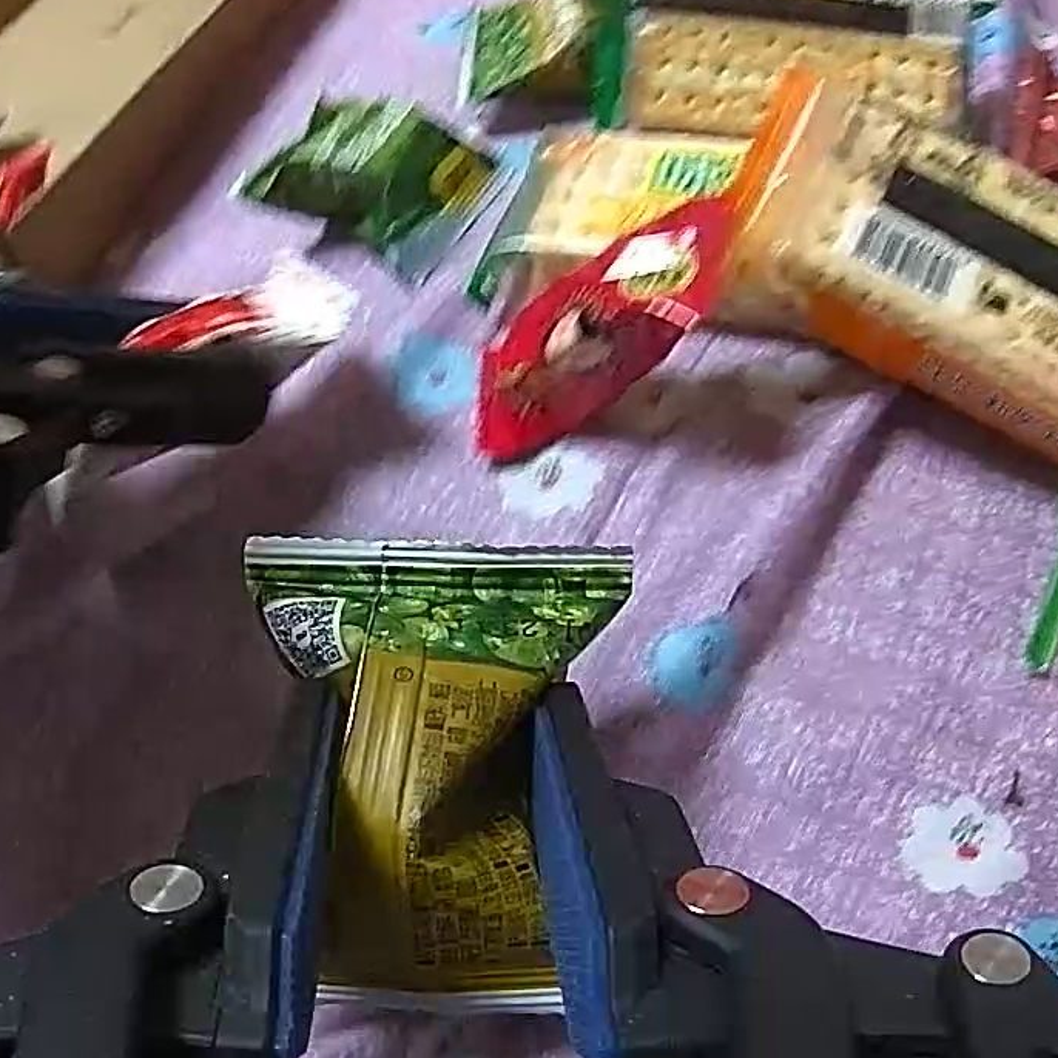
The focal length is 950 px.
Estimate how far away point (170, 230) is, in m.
0.280
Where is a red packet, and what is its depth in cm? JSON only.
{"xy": [622, 310], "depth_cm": 16.5}
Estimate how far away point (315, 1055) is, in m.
0.123
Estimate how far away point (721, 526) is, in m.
0.170
